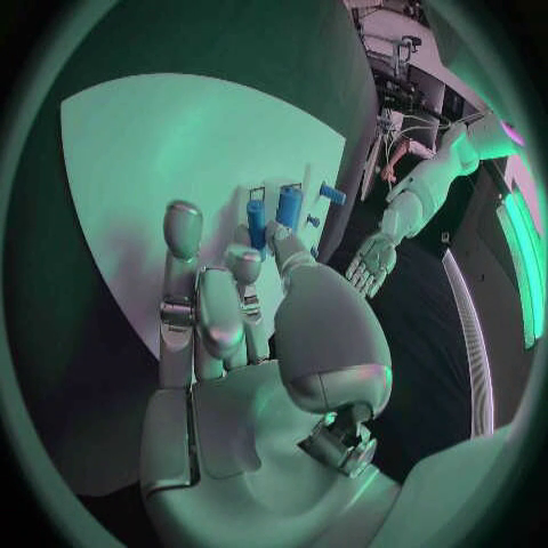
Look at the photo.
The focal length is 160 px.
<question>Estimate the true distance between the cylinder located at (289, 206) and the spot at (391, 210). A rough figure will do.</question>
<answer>About 35 centimetres</answer>
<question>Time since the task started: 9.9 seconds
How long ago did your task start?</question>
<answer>The task started 9.9 seconds ago.</answer>
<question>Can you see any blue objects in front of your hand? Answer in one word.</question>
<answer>Yes</answer>
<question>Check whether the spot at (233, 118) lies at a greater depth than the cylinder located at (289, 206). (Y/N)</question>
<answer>N</answer>
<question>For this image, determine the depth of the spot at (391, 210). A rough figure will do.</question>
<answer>About 32 centimetres</answer>
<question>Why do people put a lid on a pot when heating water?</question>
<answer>A lid traps heat, so the water boils faster.</answer>
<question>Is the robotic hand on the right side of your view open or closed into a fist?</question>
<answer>It is open, with its fingers extended.</answer>
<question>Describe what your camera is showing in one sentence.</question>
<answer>A robotic hand reaches toward blue cylindrical objects by a pale panel, with another robotic arm and hand on the right and some equipment in the background.</answer>
